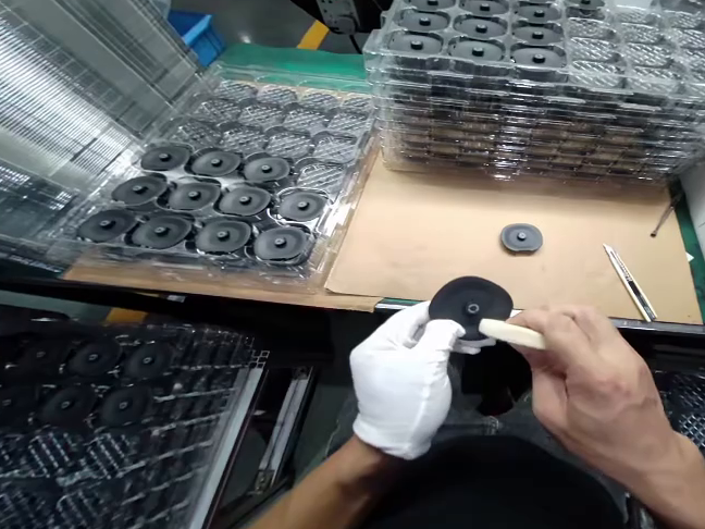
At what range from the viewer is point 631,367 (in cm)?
17.5

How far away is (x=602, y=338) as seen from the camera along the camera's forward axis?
19.0 centimetres

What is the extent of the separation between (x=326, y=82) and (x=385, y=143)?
0.227 meters

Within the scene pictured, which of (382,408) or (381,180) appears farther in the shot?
(381,180)

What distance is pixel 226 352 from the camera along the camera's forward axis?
0.720m

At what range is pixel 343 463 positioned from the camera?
0.842ft

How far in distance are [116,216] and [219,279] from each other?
0.535 ft

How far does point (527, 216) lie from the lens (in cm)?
48.8

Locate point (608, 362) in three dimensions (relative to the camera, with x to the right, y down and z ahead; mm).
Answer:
(144, 78, 177)

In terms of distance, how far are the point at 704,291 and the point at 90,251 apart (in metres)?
0.823

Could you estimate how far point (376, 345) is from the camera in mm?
263

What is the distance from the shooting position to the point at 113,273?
1.893ft

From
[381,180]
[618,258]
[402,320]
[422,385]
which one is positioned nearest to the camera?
[422,385]

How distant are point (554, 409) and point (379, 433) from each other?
11.3 centimetres

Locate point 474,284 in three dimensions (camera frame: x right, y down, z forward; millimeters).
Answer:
(91, 22, 260)

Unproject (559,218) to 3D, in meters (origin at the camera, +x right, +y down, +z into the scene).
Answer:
(0.312, -0.090, 0.471)

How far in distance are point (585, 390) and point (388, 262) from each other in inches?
13.83

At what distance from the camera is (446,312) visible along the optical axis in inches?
10.39

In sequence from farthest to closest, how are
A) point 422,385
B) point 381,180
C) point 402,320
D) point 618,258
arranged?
point 381,180 → point 618,258 → point 402,320 → point 422,385

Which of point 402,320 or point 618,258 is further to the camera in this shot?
point 618,258

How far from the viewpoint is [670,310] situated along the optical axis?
1.239 feet

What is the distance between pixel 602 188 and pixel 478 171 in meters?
0.218
